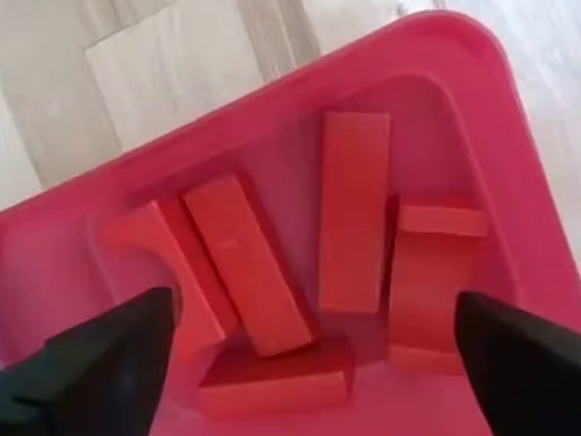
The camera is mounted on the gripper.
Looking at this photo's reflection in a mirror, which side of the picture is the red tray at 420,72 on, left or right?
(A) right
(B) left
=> B
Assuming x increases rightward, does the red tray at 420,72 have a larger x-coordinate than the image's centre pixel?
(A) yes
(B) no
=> A
